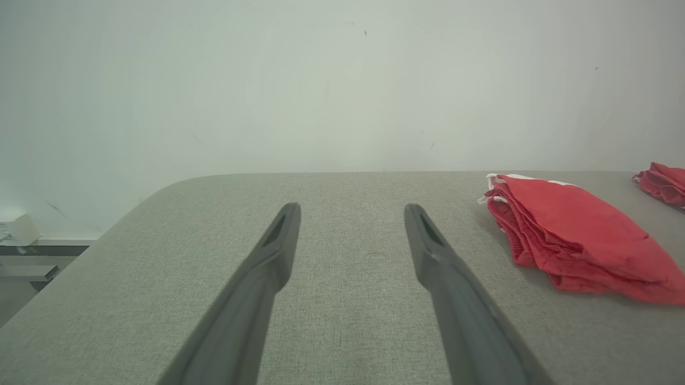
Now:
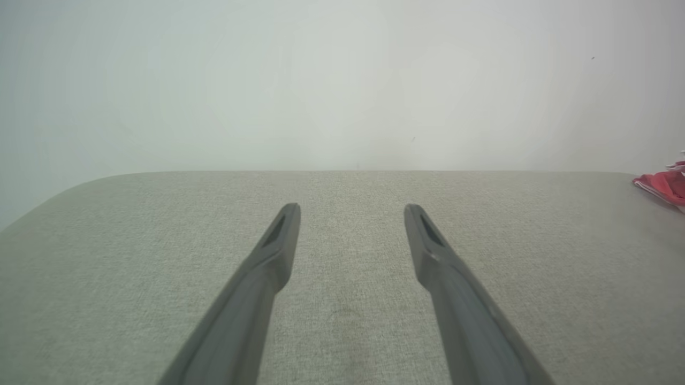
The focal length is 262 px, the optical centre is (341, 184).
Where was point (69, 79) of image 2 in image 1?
[159, 104]
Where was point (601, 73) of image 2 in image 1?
[606, 81]
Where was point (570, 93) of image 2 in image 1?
[577, 101]
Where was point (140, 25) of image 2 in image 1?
[214, 62]
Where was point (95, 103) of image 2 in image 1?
[177, 122]
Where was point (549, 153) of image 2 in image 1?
[561, 156]
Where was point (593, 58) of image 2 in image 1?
[596, 68]
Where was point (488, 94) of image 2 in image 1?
[498, 104]
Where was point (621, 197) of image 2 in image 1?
[614, 189]
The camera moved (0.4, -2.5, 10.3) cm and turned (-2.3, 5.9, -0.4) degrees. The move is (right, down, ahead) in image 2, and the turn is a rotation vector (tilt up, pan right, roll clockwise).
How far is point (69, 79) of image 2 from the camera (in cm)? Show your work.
Same point in image 1: (159, 104)
Lens distortion: too large to triangulate
Depth ≈ 43.4 cm
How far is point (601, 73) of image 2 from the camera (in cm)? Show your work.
Same point in image 1: (606, 81)
Lens distortion: too large to triangulate
Depth ≈ 54.1 cm
